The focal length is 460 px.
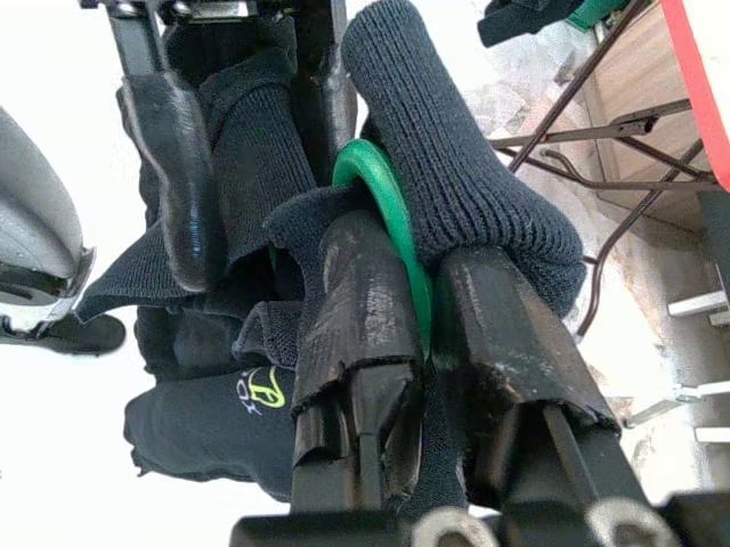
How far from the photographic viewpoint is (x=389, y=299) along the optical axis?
0.200 feet

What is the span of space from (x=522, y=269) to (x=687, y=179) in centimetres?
117.9

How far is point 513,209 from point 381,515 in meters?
0.047

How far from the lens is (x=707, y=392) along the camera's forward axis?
815 mm

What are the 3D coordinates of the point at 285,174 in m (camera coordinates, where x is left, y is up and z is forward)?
(0.022, 0.027, 0.131)

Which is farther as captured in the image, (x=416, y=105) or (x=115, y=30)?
(x=115, y=30)

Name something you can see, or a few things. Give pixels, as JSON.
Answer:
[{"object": "green hanger", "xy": [395, 223]}]

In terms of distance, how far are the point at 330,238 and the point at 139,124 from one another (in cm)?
6.6

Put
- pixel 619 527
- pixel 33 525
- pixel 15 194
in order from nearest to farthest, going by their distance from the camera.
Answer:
pixel 619 527 → pixel 15 194 → pixel 33 525

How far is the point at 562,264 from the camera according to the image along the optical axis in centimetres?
7.5

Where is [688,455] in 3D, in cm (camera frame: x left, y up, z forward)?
(-78.1, -44.8, 108.7)

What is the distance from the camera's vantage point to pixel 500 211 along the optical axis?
66 mm

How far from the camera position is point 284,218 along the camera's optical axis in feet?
0.324

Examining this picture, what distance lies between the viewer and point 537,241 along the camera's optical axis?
0.068 m

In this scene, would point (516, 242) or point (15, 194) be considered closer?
point (516, 242)

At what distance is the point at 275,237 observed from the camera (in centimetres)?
10.3

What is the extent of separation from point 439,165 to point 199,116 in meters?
0.075

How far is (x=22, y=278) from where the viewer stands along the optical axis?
343mm
